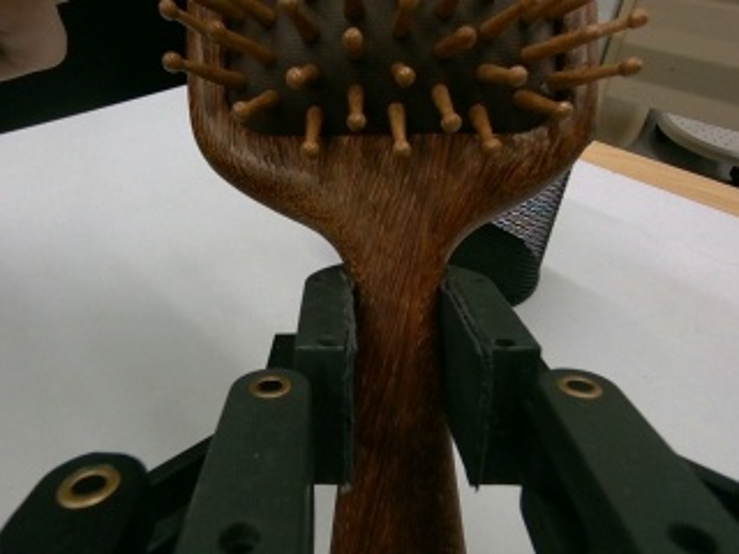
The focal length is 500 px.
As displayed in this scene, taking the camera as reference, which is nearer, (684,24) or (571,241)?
(571,241)

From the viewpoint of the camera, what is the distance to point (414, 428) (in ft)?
0.29

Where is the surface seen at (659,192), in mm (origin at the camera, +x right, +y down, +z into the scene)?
(224, -65, 395)

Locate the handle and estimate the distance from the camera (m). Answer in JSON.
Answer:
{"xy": [398, 382], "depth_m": 0.089}

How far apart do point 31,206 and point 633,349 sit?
1.309 ft

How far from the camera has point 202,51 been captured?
0.09 metres

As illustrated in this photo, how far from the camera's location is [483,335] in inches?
3.00

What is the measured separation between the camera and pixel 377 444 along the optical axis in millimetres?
88

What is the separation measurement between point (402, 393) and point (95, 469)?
0.163ft

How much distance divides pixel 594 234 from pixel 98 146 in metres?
0.40

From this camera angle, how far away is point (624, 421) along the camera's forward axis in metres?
0.06

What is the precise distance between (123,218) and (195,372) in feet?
0.51

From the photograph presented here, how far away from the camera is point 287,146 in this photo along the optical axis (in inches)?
3.69

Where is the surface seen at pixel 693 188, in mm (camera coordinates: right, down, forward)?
(271, -74, 429)

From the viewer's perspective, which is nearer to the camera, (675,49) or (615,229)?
(615,229)

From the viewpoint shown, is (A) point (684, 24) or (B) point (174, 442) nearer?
(B) point (174, 442)

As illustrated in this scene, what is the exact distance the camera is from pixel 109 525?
0.05 meters

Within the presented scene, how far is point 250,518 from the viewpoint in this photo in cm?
4.8
